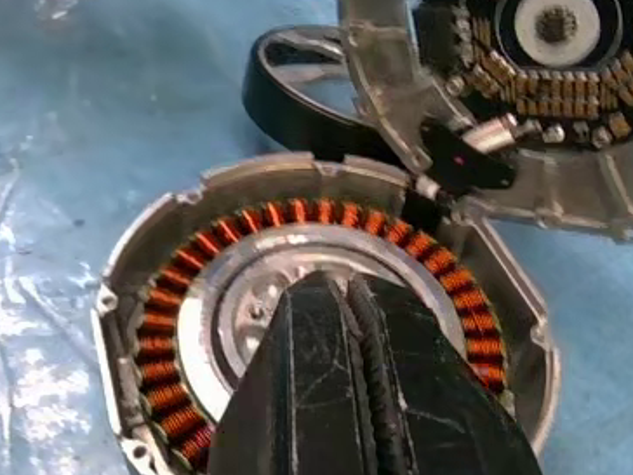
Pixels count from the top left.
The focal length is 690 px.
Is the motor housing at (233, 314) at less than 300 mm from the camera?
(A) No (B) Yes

(B)

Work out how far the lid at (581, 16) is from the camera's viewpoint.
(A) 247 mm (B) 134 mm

(B)

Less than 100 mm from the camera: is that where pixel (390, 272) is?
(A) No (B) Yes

(A)

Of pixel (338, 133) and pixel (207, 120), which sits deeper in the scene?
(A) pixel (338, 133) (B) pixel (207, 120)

(B)

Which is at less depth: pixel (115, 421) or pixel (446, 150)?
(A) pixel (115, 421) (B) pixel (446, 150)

(A)

